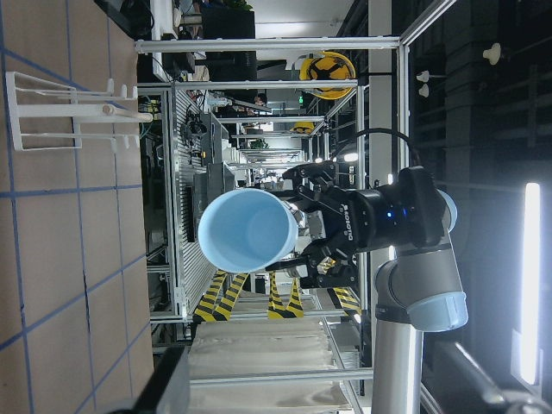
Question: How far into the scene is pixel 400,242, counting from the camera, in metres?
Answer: It's roughly 0.462 metres from the lens.

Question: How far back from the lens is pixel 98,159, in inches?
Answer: Roughly 40.6 inches from the viewpoint.

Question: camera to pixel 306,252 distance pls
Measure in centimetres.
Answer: 45.9 centimetres or so.

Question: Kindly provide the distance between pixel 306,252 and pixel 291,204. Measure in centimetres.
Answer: It comes to 5.7 centimetres.

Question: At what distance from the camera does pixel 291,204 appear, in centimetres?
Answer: Around 46.3 centimetres.

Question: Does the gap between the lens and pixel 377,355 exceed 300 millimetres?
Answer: Yes

